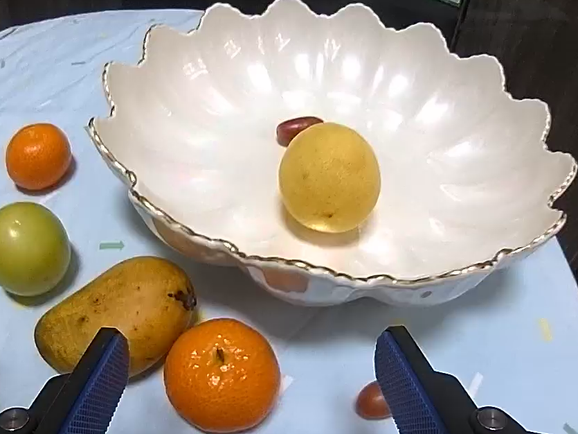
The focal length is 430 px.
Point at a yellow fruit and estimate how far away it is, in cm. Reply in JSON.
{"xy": [329, 177], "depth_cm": 19.8}
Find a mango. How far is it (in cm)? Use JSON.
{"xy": [116, 314], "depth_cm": 16.7}
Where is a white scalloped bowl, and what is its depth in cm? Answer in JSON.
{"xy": [486, 267], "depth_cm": 13.8}
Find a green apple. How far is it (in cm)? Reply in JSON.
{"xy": [23, 249], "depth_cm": 18.1}
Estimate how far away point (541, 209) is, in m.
0.181
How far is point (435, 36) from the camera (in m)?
0.302
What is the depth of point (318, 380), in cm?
18.2
